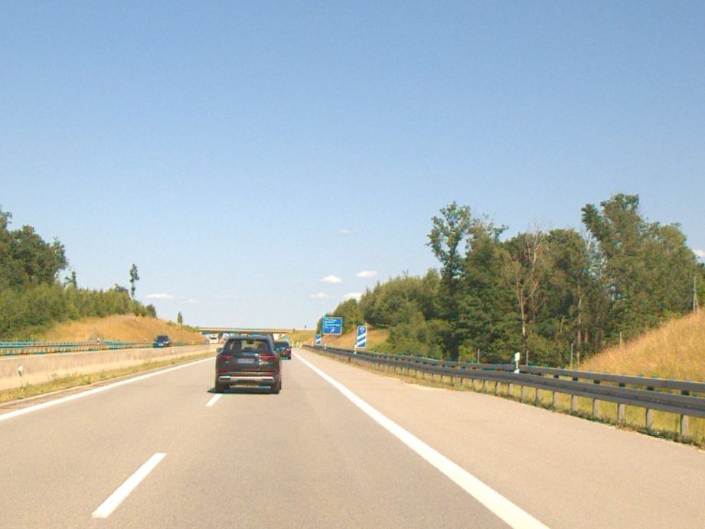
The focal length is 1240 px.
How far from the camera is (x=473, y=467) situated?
15215mm

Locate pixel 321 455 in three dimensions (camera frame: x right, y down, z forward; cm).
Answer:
(-42, 248, 1666)

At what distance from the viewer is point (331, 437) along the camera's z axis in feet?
64.6

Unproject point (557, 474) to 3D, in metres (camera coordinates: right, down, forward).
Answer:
(2.42, 2.37, 14.60)

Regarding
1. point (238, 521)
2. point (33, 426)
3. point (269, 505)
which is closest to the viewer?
point (238, 521)

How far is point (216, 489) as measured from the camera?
12474 mm

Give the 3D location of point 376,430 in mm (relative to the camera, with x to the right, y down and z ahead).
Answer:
(420, 2748, 21363)

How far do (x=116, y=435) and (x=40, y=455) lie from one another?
11.1 ft

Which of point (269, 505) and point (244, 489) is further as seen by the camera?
point (244, 489)

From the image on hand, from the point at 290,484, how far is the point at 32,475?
2945 millimetres

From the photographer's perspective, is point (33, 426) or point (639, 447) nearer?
point (639, 447)

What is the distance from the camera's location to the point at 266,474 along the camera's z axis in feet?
46.4

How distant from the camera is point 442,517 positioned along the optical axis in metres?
10.8

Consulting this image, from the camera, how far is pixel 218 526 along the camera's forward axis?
10.1 m

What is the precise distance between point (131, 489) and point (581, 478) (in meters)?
5.15

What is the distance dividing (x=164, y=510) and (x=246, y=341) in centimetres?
2149

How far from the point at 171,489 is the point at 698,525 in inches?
204

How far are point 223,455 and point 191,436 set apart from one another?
3.32 metres

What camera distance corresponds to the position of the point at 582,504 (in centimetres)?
1192

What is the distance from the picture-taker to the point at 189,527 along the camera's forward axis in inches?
397

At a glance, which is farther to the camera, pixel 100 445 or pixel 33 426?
pixel 33 426

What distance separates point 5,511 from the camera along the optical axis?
1073 centimetres

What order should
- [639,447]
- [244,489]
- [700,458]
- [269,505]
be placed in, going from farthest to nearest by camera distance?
[639,447] → [700,458] → [244,489] → [269,505]
